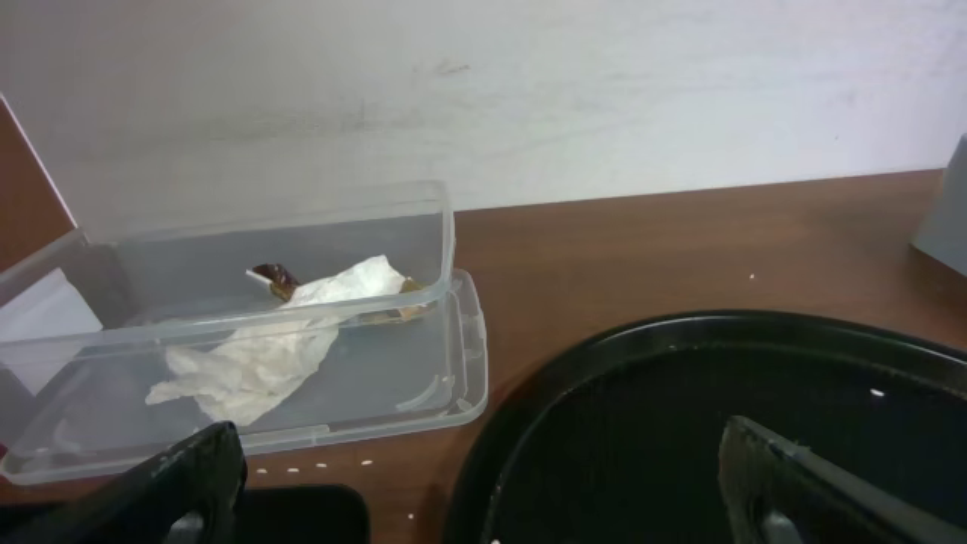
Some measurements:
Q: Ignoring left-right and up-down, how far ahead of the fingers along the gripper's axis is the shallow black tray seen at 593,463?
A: 136 mm from the fingertips.
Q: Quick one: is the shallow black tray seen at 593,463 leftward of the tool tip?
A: No.
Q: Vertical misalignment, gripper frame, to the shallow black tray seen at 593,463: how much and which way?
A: You need 152 mm down.
